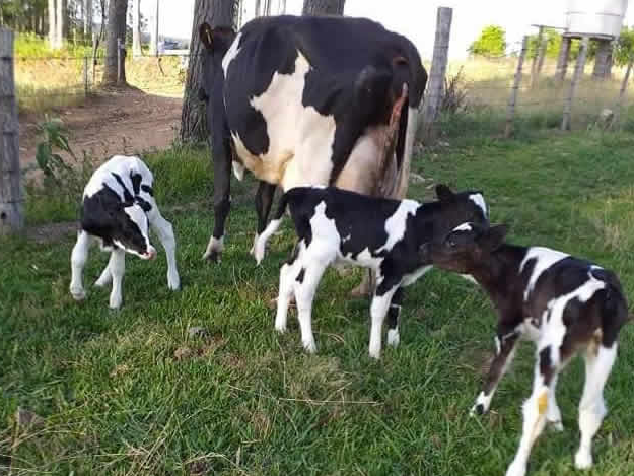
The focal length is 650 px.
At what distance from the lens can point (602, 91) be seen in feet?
62.3

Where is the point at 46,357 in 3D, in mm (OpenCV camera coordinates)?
(-1506, 665, 3572)

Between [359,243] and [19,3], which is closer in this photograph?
[359,243]

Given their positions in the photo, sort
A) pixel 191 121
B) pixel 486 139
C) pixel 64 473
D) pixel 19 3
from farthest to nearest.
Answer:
pixel 19 3 → pixel 486 139 → pixel 191 121 → pixel 64 473

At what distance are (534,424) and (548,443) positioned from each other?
0.44 metres

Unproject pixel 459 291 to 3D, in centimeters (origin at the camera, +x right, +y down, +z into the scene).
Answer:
(110, 42, 504)

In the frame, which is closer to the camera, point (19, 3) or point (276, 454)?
point (276, 454)

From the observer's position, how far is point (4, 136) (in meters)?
5.42

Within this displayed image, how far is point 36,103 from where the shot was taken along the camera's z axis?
14.4 meters

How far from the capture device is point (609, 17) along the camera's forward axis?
2132 centimetres

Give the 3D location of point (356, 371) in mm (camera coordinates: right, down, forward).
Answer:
(223, 755, 3660)

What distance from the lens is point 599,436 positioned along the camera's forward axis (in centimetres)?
322

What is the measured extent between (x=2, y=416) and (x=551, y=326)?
8.51 feet

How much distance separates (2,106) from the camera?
17.6 ft

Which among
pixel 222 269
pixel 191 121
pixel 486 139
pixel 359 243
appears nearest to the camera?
pixel 359 243

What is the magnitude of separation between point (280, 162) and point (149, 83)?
2121cm

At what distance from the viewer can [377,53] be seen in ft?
14.6

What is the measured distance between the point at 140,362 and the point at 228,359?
0.49m

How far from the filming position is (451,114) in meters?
14.0

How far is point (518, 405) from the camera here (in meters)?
3.51

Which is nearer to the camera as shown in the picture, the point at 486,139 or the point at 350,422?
the point at 350,422

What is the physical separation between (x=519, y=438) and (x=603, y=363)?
0.64 metres

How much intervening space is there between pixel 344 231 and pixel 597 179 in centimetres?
670
